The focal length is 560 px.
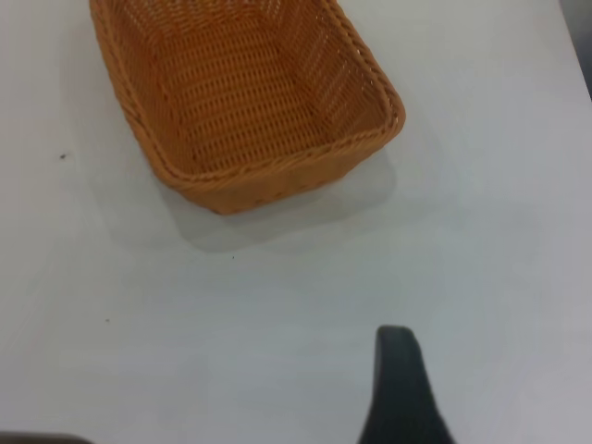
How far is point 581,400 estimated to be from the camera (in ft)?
1.354

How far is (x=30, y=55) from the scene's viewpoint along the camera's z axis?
22.43 inches

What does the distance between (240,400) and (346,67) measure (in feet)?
0.949

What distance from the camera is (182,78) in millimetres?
553

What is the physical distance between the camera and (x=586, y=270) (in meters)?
0.467

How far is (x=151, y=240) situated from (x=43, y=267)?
0.086 m

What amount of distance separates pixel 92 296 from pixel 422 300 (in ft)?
0.855

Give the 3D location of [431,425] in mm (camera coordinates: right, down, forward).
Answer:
(22, 31, 88)

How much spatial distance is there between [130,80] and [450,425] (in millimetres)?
353

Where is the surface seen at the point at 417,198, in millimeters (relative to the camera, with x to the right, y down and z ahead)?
(112, -25, 499)

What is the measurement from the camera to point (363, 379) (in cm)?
41.7

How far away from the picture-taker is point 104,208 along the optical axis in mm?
484

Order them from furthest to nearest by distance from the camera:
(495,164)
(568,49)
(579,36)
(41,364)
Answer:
(579,36), (568,49), (495,164), (41,364)

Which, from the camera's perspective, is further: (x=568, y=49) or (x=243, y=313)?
(x=568, y=49)

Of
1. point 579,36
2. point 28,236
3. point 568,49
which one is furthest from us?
point 579,36

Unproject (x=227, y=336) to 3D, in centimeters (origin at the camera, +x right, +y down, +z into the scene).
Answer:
(-4.9, 8.4, 43.0)

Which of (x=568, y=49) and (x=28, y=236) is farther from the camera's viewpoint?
(x=568, y=49)

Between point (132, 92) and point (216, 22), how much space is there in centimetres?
19.4

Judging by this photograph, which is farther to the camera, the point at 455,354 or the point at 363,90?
the point at 363,90

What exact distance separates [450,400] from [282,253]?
6.70 inches

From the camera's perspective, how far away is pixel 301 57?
21.87 inches

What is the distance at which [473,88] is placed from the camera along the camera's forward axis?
1.858 ft

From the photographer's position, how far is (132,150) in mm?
515
